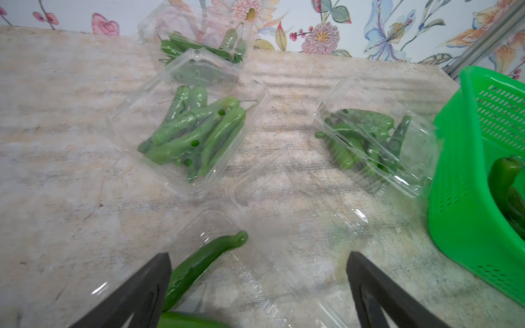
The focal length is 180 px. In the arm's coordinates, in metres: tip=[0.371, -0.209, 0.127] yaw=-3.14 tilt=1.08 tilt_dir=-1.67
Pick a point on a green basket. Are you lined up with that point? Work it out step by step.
Green basket: pixel (460, 199)
Spot straight below the gripper: (239, 279)
Error right in the picture ≈ 0.241 m
Error up in the picture ≈ 0.071 m
Picture right, in the arm's axes = (cos(yaw), sin(yaw)) = (cos(-3.14), sin(-3.14)) = (-1.000, -0.002)
Picture up, in the arm's axes = (-sin(yaw), cos(yaw)) = (0.002, -1.000)
Move = error right · picture right + error up · picture up = 0.241 · (-1.000, -0.002) + 0.071 · (0.002, -1.000) = (-0.241, -0.071) m
Target = tip + move = (0.371, -0.209) + (-0.241, -0.071) = (0.130, -0.280) m
Distance to move = √((-0.241)² + (-0.071)²) = 0.251 m
Lined up (within 0.02 m)? 0.251 ≥ 0.02, so no
